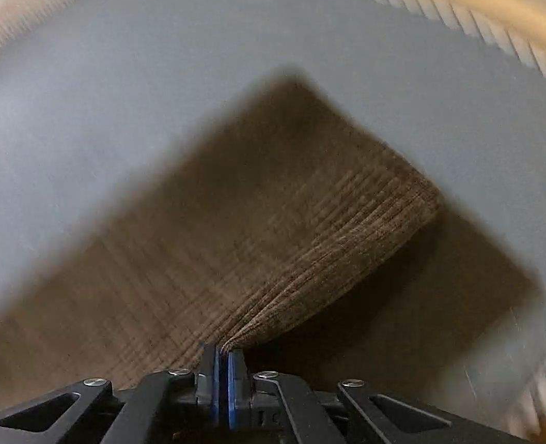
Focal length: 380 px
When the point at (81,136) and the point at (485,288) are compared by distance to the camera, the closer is the point at (485,288).
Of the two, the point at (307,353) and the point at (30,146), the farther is the point at (30,146).
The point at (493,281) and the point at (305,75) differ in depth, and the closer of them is the point at (493,281).
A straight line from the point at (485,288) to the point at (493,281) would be 1.0 cm long.
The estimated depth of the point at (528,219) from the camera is 28.1 cm.
